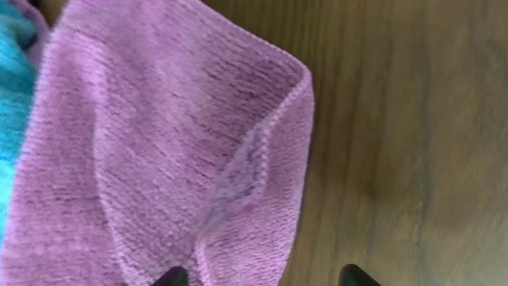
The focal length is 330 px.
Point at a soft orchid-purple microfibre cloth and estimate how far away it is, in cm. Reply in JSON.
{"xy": [158, 188], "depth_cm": 15.5}
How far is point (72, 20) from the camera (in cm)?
14.7
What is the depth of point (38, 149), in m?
0.150
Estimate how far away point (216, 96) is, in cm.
14.4
